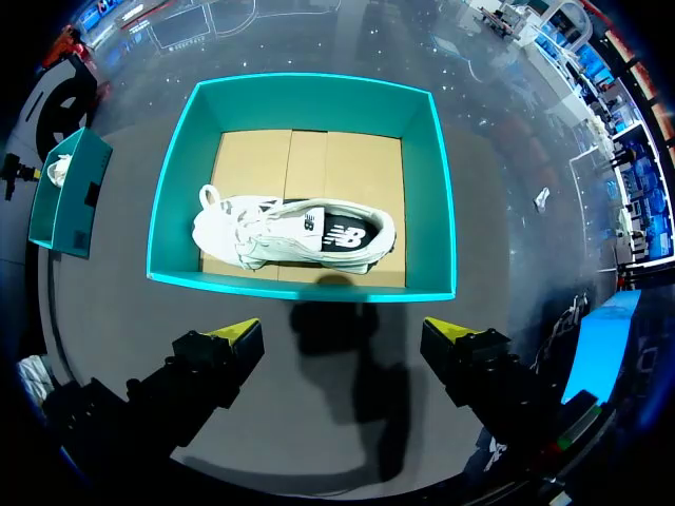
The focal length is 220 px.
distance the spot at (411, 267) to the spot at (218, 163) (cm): 39
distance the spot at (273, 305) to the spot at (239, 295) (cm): 6
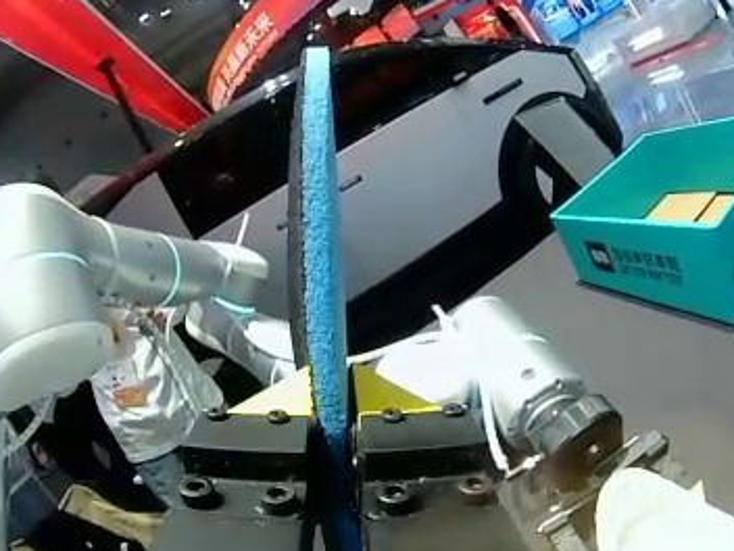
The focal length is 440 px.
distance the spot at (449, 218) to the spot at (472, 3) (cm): 559
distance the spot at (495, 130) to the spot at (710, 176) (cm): 222
